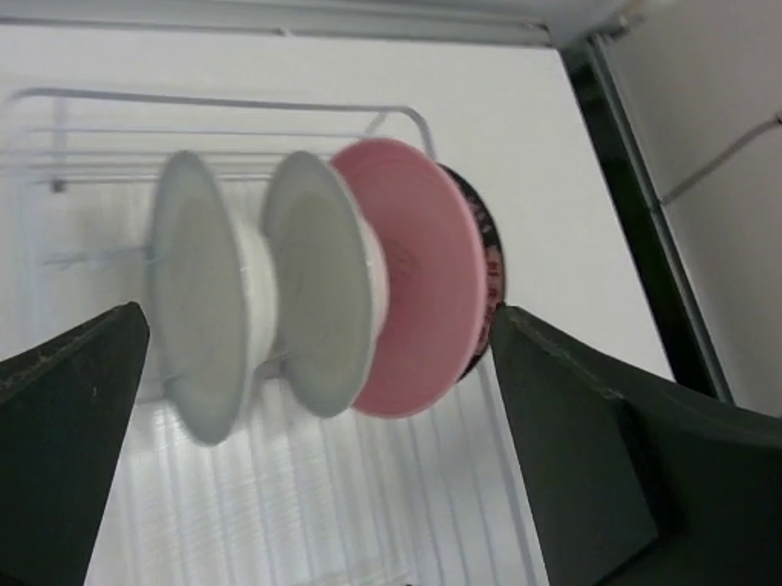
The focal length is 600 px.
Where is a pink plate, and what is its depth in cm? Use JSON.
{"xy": [409, 199], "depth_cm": 41.3}
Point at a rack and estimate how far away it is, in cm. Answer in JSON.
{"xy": [352, 511], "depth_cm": 48.5}
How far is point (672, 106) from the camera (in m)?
0.88
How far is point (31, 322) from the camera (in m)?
0.41
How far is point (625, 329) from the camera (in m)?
0.70
